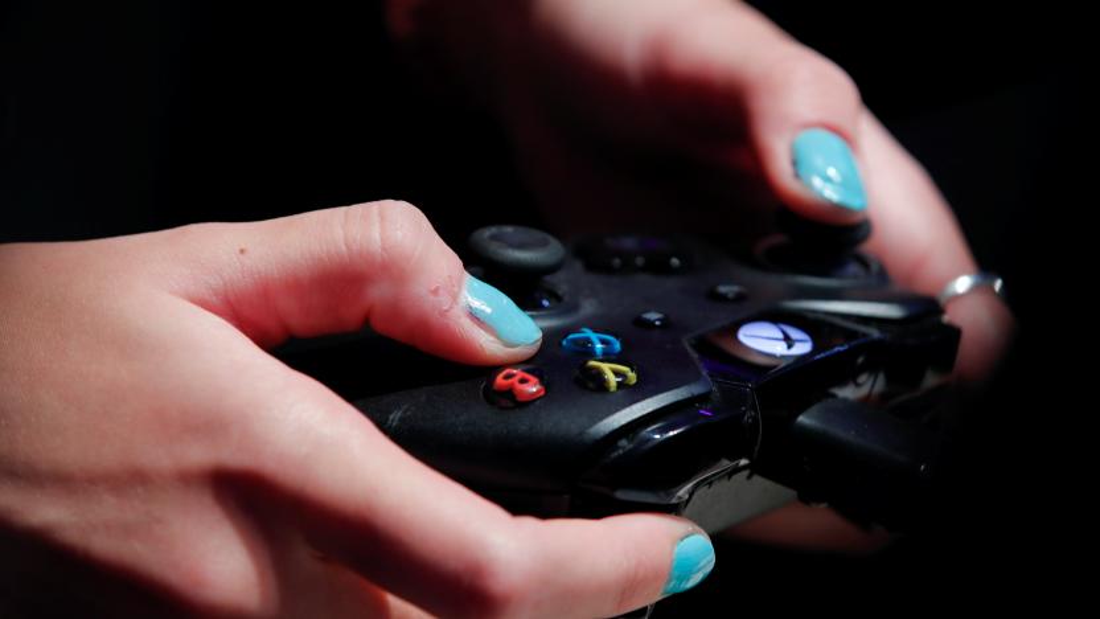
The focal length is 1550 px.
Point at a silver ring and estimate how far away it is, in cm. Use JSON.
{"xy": [971, 286], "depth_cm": 37.6}
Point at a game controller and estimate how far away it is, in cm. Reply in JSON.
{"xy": [684, 381], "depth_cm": 28.9}
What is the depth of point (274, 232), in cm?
28.5
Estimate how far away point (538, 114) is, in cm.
47.3
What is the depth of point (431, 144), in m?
0.50
